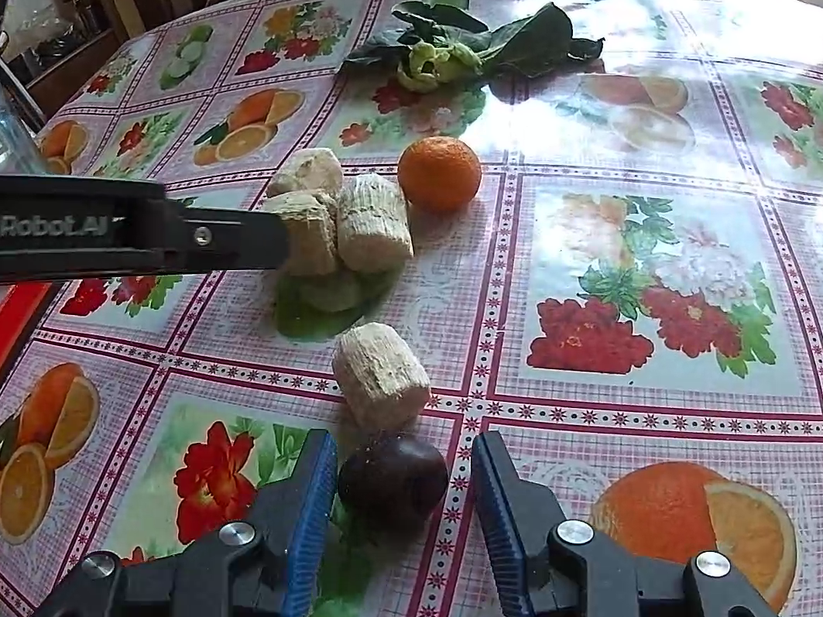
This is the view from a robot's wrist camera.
In a depth map coloured red for near and blue for far, would the single pale chunk be bluer than the orange near column 440, row 173? no
If a level laser beam moves downward across the image from its top, which of the single pale chunk or the dark round fruit near column 393, row 478 does it cross first? the single pale chunk
